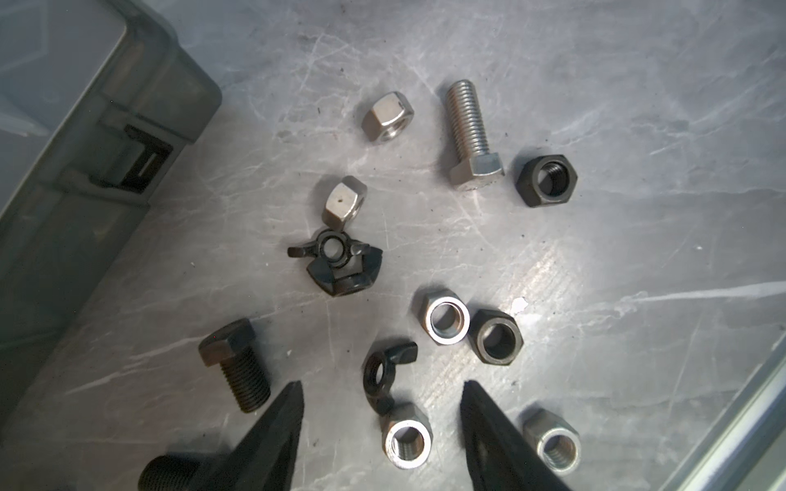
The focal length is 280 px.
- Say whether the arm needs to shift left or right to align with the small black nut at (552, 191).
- The side of the gripper that the small black nut at (552, 191) is on is the right.
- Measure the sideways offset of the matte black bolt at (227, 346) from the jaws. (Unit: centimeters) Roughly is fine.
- The sideways correction needed to align the end effector with the matte black bolt at (227, 346) is 7 cm to the left.
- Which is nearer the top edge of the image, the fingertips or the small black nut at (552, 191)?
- The small black nut at (552, 191) is nearer the top of the image than the fingertips.
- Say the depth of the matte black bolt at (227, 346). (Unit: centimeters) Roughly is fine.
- The matte black bolt at (227, 346) is at a depth of 13 cm.
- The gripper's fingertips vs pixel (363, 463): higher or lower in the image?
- The gripper's fingertips are higher in the image.
